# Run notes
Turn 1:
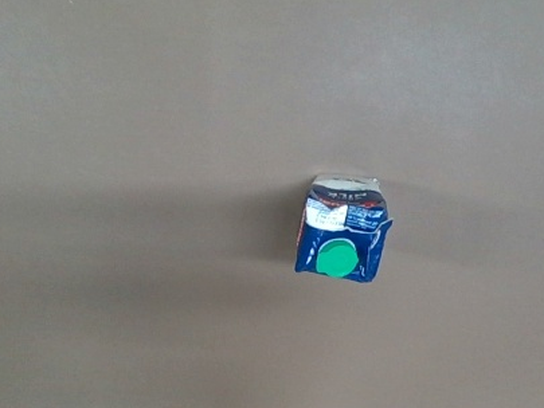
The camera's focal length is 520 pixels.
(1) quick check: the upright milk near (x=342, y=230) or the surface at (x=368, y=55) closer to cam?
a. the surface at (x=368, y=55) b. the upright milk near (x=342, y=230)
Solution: b
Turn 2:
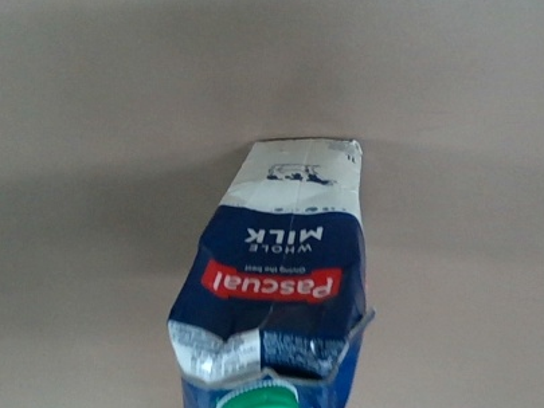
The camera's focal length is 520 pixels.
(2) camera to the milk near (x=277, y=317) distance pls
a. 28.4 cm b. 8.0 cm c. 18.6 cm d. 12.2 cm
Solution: c
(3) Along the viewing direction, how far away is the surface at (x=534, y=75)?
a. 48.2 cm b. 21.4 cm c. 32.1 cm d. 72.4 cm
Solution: c
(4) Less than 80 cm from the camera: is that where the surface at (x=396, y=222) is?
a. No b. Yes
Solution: b
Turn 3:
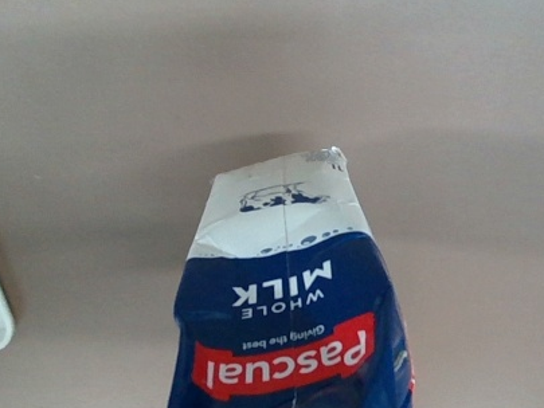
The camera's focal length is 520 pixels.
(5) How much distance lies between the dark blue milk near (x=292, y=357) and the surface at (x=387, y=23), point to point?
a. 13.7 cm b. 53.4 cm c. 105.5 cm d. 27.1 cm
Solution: d
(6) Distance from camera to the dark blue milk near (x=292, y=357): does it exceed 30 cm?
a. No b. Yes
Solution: a
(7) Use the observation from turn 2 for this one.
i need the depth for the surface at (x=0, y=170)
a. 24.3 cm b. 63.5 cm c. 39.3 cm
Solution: c
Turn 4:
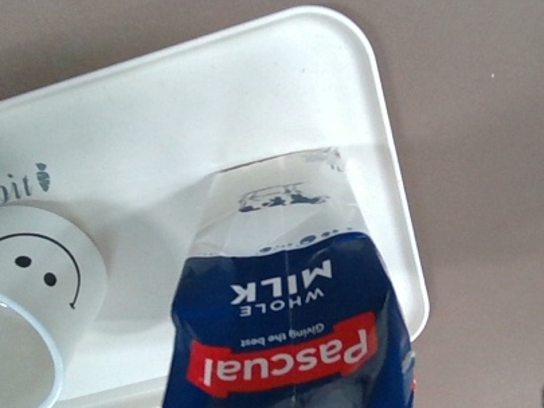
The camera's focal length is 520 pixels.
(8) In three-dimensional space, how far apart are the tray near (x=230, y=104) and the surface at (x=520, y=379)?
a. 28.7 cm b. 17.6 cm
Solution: a
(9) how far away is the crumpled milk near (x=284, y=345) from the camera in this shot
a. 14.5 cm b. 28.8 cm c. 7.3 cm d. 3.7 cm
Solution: a
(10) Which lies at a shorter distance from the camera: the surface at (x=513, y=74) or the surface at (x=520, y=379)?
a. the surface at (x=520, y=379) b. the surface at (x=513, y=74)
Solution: b
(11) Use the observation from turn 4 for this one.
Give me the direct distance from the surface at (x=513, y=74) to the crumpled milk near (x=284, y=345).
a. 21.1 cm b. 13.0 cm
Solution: a
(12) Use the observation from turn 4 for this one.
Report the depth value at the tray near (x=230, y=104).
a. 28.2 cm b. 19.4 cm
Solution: a
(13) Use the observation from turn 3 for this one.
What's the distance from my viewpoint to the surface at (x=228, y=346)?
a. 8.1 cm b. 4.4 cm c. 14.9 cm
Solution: c
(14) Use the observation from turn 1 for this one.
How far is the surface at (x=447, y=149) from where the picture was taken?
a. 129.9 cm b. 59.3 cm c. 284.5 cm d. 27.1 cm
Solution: b
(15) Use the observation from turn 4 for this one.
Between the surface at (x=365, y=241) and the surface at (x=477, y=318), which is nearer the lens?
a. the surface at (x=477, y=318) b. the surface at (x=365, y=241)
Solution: b
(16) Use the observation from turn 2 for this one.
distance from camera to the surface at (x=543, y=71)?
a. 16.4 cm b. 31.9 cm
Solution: b
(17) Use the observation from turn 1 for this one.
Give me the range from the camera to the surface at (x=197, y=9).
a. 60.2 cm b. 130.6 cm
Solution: a
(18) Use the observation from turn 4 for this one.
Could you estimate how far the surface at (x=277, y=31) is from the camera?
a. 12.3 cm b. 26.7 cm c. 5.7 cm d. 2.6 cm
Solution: b
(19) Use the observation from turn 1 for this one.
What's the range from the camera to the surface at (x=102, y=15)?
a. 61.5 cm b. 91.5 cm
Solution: a
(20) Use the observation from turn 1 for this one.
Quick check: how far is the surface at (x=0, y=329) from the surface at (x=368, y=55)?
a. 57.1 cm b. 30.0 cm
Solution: a
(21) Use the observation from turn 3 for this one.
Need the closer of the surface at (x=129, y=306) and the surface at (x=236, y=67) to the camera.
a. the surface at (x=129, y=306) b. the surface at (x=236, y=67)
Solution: b
